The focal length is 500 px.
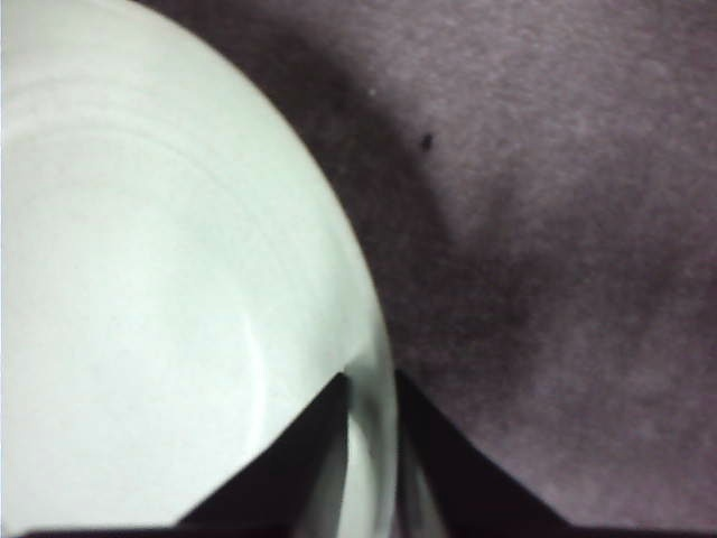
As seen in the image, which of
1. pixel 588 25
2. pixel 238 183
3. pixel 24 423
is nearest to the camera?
pixel 588 25

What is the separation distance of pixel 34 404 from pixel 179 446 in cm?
5.3

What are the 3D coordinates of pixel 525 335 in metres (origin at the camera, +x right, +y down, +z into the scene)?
(0.036, 0.016, 0.116)

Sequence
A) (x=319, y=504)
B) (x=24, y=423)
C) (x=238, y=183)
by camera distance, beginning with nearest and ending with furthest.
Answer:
1. (x=319, y=504)
2. (x=238, y=183)
3. (x=24, y=423)

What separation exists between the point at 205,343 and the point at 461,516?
92mm

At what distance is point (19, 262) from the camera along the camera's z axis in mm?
154

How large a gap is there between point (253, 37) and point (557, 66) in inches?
2.89

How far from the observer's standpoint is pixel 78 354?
0.15 meters

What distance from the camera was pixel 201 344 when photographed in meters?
0.14

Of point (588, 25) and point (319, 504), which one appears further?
point (588, 25)

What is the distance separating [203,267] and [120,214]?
1.16 inches

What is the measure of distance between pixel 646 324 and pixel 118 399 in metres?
0.14

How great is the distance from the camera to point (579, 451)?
115 millimetres

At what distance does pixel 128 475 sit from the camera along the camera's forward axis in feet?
0.49

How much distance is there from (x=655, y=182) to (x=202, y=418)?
0.13 m

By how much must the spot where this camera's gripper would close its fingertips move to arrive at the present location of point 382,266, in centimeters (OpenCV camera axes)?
(0.3, -3.0, 0.1)

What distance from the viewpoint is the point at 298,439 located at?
0.09 meters

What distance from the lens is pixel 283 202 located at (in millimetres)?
123

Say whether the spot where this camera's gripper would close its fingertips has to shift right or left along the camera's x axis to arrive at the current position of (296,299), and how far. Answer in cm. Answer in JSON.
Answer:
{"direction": "left", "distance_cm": 1.9}

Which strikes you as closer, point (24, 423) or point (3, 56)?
point (3, 56)

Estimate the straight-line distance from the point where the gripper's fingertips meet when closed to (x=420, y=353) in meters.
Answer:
0.01

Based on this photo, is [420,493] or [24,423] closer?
[420,493]

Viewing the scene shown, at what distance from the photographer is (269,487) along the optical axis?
0.07m

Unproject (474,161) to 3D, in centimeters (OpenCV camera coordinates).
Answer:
(2.4, -2.4, 11.5)

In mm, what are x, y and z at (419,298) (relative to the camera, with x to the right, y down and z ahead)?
(13, 8, 122)

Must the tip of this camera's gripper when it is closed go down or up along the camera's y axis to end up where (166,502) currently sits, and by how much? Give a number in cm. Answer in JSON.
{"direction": "down", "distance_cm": 3.9}

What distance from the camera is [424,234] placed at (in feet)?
0.40
